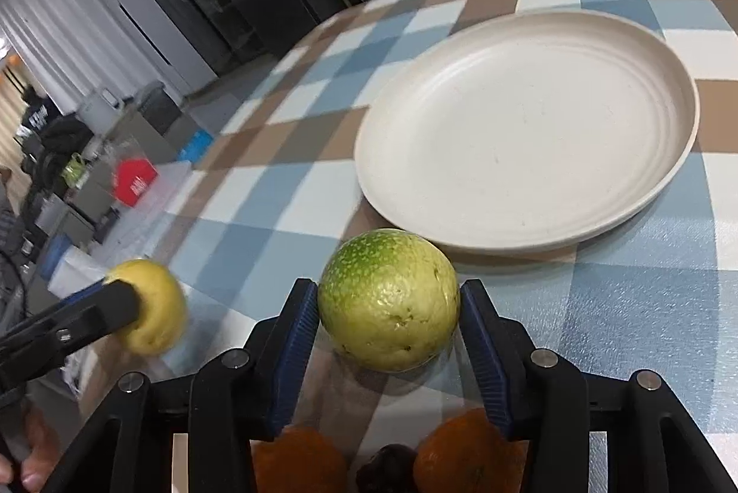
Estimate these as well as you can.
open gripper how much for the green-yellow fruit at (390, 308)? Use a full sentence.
The green-yellow fruit at (390, 308) measures 4.3 centimetres across.
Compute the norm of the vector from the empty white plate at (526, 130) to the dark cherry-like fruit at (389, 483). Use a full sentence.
Measured in 3D, the distance from the empty white plate at (526, 130) to the dark cherry-like fruit at (389, 483) is 18.3 centimetres.
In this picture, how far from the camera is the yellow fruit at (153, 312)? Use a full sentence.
The camera is separated from the yellow fruit at (153, 312) by 13.3 centimetres.
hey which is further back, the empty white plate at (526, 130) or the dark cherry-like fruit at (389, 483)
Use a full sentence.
Between the dark cherry-like fruit at (389, 483) and the empty white plate at (526, 130), the one that lies farther from the camera is the empty white plate.
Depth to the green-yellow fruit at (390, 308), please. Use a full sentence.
In camera coordinates, the green-yellow fruit at (390, 308) has a depth of 9.6 centimetres.
